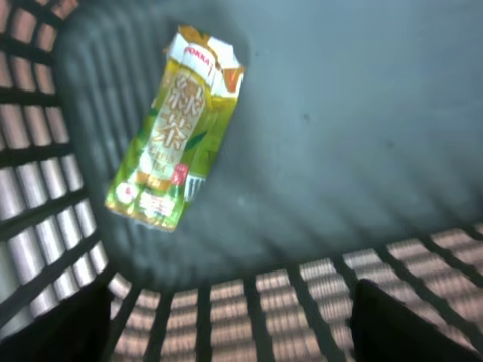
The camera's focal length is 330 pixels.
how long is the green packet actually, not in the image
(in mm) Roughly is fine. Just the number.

136

